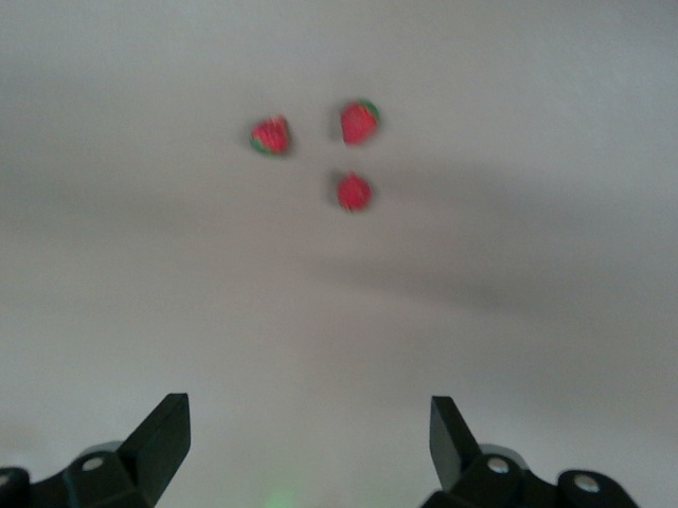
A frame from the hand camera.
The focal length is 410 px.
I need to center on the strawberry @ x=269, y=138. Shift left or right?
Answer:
left
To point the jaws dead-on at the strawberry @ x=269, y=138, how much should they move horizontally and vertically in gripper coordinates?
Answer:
left by 0.050 meters and up by 0.139 meters
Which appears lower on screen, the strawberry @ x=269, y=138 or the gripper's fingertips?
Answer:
the gripper's fingertips
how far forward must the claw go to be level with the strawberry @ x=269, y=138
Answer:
0.212 meters
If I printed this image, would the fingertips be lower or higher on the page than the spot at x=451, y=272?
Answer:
lower
